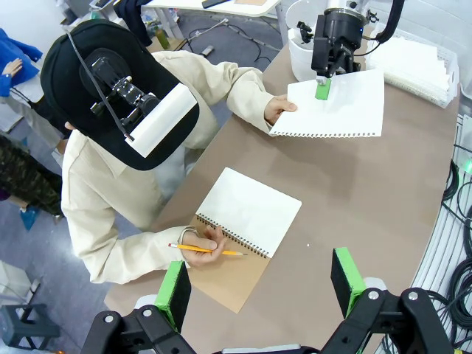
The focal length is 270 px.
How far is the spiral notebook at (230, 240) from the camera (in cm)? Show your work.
Actual size ≈ 28.0 cm
Endpoints: (203, 291), (262, 184)
Size in the image = √((262 − 203)² + (291 − 184)²) = 122 px
Distance from the camera = focal length × actual size ÷ size in the image = 270 × 28.0 ÷ 122 = 62.0 cm
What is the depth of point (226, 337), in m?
0.501
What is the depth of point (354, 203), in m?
0.552
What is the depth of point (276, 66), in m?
0.763
